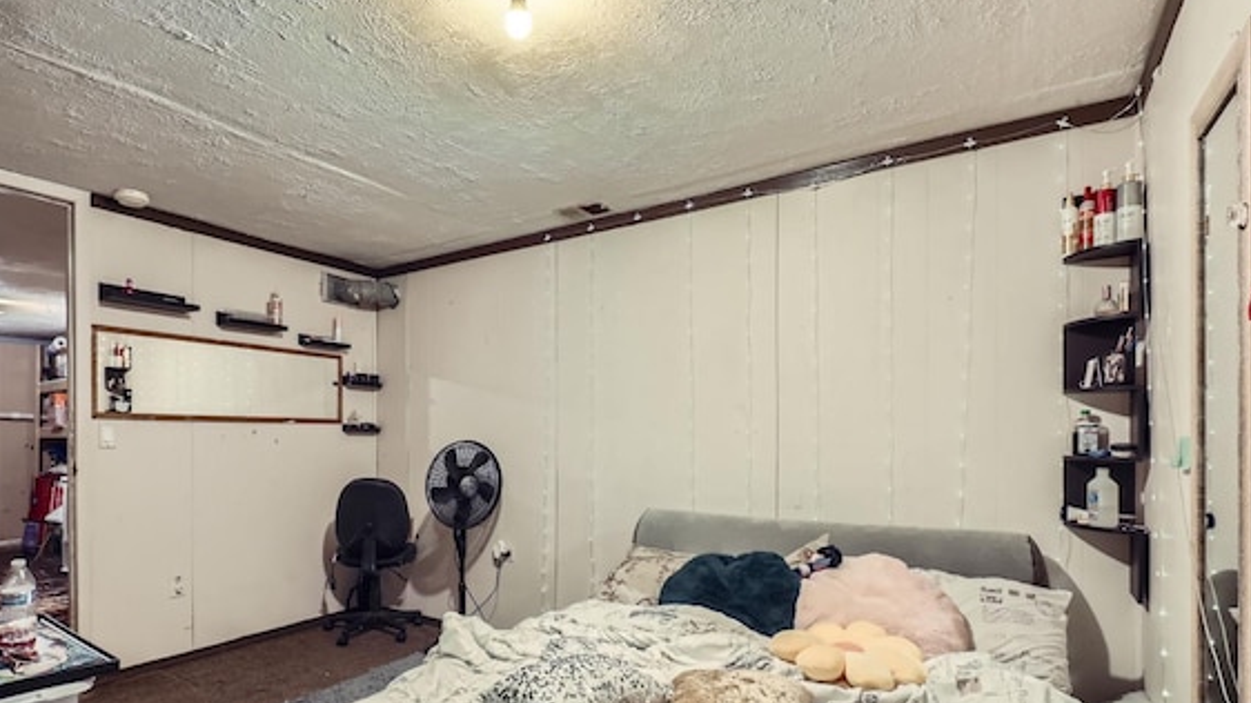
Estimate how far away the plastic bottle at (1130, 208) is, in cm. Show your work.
Edges: (1132, 166), (1130, 240)
Actual size ≈ 24.2 cm
Size in the image = √((1132 − 1130)² + (240 − 166)²) = 74 px
Focal length ≈ 660 px
Distance from the camera = focal length × actual size / size in the image = 660 × 24.2 / 74 = 215.8 cm
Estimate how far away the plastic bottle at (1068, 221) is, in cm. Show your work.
Edges: (1069, 194), (1068, 255)
Actual size ≈ 21.3 cm
Size in the image = √((1069 − 1068)² + (255 − 194)²) = 61 px
Distance from the camera = focal length × actual size / size in the image = 660 × 21.3 / 61 = 230.5 cm
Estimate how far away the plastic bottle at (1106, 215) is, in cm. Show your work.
Edges: (1104, 175), (1104, 245)
Actual size ≈ 23.3 cm
Size in the image = 245 − 175 = 70 px
Distance from the camera = focal length × actual size / size in the image = 660 × 23.3 / 70 = 219.7 cm
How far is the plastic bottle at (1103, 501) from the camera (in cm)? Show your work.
Edges: (1104, 466), (1104, 528)
Actual size ≈ 21.5 cm
Size in the image = 528 − 466 = 62 px
Distance from the camera = focal length × actual size / size in the image = 660 × 21.5 / 62 = 228.9 cm
